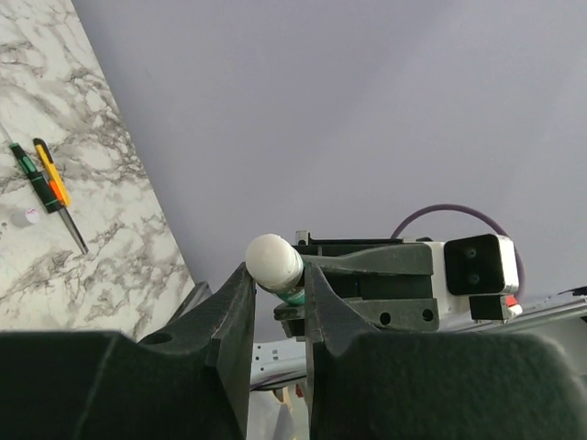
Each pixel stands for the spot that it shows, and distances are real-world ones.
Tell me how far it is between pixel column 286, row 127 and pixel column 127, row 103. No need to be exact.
14 in

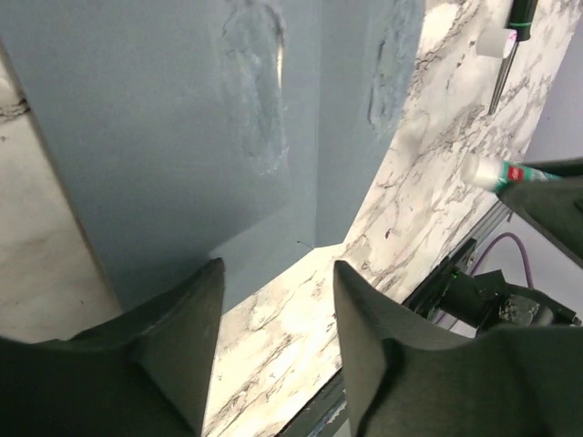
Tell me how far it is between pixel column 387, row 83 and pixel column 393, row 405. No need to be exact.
6 in

